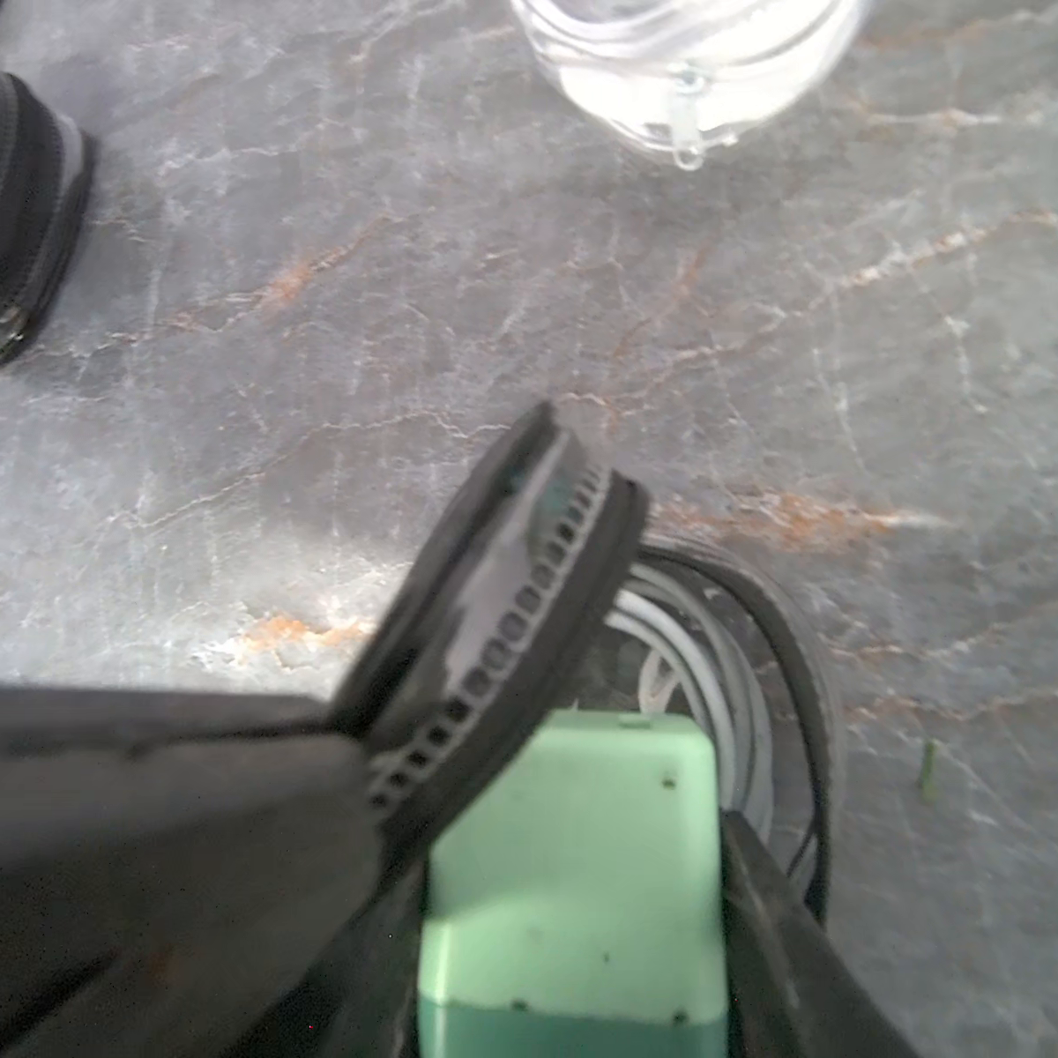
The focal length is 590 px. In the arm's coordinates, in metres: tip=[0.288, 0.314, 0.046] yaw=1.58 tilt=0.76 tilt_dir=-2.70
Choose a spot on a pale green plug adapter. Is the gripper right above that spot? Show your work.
Pale green plug adapter: at (574, 879)
Going straight down, the gripper lands at: (567, 852)
Gap right in the picture ≈ 0.009 m
Gap up in the picture ≈ 0.004 m
Picture right, in the arm's axes = (cos(yaw), sin(yaw)) = (cos(1.58), sin(1.58)) = (-0.009, 1.000)
Picture up, in the arm's axes = (-sin(yaw), cos(yaw)) = (-1.000, -0.009)
Move = gap right * picture right + gap up * picture up = 0.009 * (-0.009, 1.000) + 0.004 * (-1.000, -0.009) = (-0.004, 0.009) m
Goal = tip + move = (0.288, 0.314) + (-0.004, 0.009) = (0.284, 0.323) m
Distance to move = sqrt((-0.004)^2 + 0.009^2) = 0.010 m
Lined up (within 0.02 m)? 0.010 < 0.02, so yes
